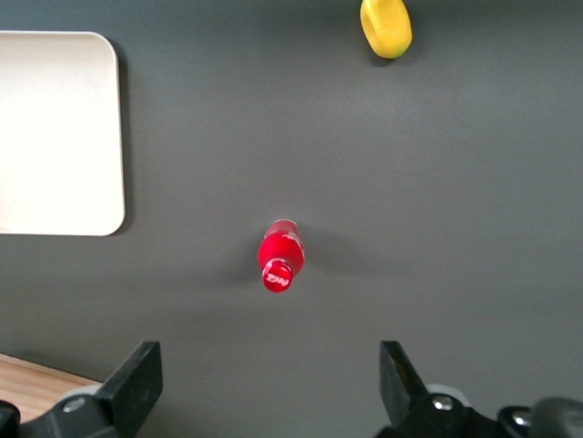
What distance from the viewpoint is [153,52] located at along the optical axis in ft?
1.572

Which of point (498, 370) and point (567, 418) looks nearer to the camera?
point (567, 418)

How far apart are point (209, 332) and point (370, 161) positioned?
0.331 meters

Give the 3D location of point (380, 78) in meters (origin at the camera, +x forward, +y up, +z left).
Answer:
(0.484, 0.183, -0.116)

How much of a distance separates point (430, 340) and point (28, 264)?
58.7 cm

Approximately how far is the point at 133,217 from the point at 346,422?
1.423ft

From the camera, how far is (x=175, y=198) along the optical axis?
0.507 meters

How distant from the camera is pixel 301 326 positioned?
53.4cm

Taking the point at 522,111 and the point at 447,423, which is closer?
the point at 447,423

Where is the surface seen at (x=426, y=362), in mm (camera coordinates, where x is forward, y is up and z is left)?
(542, -210, -198)

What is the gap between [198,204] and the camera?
50.8 centimetres

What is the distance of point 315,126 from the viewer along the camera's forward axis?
1.617 feet

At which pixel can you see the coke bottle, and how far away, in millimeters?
[280,255], 367 millimeters

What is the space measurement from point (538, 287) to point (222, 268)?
17.69 inches

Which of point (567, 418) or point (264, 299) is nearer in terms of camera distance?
point (567, 418)

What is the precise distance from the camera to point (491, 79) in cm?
48.3

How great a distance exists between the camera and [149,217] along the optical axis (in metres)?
0.511

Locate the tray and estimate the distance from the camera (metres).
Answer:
(49, 133), 0.494 metres

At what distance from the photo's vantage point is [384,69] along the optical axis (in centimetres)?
48.2
